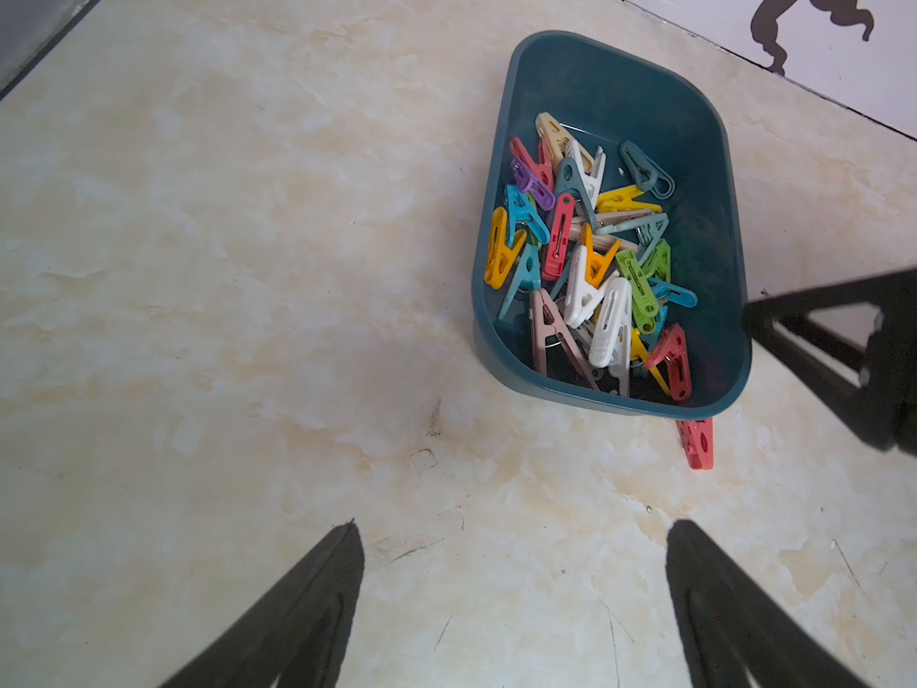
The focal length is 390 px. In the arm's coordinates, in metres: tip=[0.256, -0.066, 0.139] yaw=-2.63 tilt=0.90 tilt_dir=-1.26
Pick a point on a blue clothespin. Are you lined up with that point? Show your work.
Blue clothespin: pixel (525, 278)
Where the gripper would land if lowered vertically: (450, 527)
Offset right in the image ≈ 0.039 m
Offset up in the image ≈ 0.139 m
Image right, in the arm's axes = (cos(yaw), sin(yaw)) = (cos(-2.63), sin(-2.63)) = (-0.872, -0.490)
Image up, in the arm's axes = (-sin(yaw), cos(yaw)) = (0.490, -0.872)
Move = offset right × image right + offset up × image up = 0.039 × (-0.872, -0.490) + 0.139 × (0.490, -0.872) = (0.034, -0.140) m
Goal = tip + move = (0.256, -0.066) + (0.034, -0.140) = (0.290, -0.206) m
Length of the move = √(0.034² + (-0.140)²) = 0.144 m
Lined up (within 0.02 m)? 0.144 ≥ 0.02, so no
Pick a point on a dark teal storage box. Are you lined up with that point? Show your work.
Dark teal storage box: pixel (614, 96)
Where the gripper would land if lowered vertically: (450, 527)
Offset right in the image ≈ 0.108 m
Offset up in the image ≈ 0.289 m
Image right, in the arm's axes = (cos(yaw), sin(yaw)) = (cos(-2.63), sin(-2.63)) = (-0.872, -0.490)
Image up, in the arm's axes = (-sin(yaw), cos(yaw)) = (0.490, -0.872)
Move = offset right × image right + offset up × image up = 0.108 × (-0.872, -0.490) + 0.289 × (0.490, -0.872) = (0.047, -0.305) m
Goal = tip + move = (0.256, -0.066) + (0.047, -0.305) = (0.303, -0.371) m
Length of the move = √(0.047² + (-0.305)²) = 0.309 m
Lined up (within 0.02 m)? 0.309 ≥ 0.02, so no
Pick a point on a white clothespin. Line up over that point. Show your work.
White clothespin: pixel (594, 178)
Where the gripper would land if lowered vertically: (450, 527)
Offset right in the image ≈ 0.096 m
Offset up in the image ≈ 0.228 m
Image right, in the arm's axes = (cos(yaw), sin(yaw)) = (cos(-2.63), sin(-2.63)) = (-0.872, -0.490)
Image up, in the arm's axes = (-sin(yaw), cos(yaw)) = (0.490, -0.872)
Move = offset right × image right + offset up × image up = 0.096 × (-0.872, -0.490) + 0.228 × (0.490, -0.872) = (0.028, -0.246) m
Goal = tip + move = (0.256, -0.066) + (0.028, -0.246) = (0.284, -0.312) m
Length of the move = √(0.028² + (-0.246)²) = 0.248 m
Lined up before moving (within 0.02 m)? 0.248 ≥ 0.02, so no
